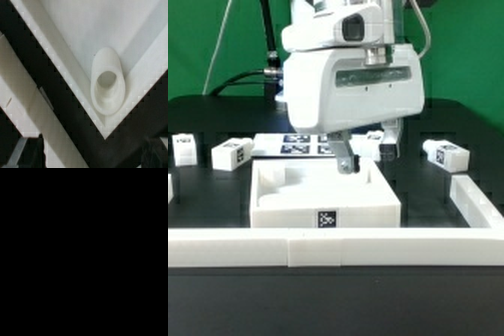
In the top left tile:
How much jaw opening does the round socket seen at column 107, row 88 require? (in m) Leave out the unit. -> 0.030
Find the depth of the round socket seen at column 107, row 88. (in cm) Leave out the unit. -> 13.4
